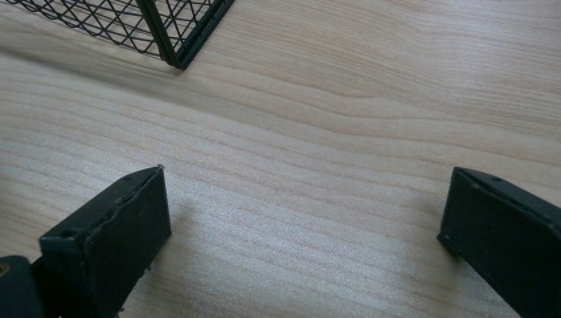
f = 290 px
The spot at pixel [398, 39] lies at roughly 5.4 inches from the camera.
The spot at pixel [140, 96] lies at roughly 4.8 inches from the camera.
The table near [344, 119] lies at roughly 4.6 inches from the camera.
The spot at pixel [398, 240] lies at roughly 3.7 inches from the camera.
The spot at pixel [431, 80] lies at roughly 4.9 inches from the camera.
The spot at pixel [240, 224] lies at roughly 3.8 inches from the camera.
